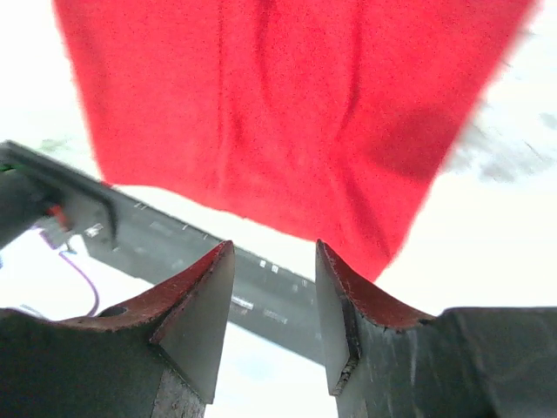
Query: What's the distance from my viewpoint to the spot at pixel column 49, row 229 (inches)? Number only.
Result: 15.3
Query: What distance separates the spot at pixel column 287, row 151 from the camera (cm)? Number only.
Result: 20.4
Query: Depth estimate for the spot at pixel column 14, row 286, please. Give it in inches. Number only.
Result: 23.0
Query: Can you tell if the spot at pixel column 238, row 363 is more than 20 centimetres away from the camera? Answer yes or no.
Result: yes
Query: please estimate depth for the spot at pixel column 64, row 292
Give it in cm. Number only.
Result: 50.8
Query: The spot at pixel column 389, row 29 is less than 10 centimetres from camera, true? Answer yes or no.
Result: no
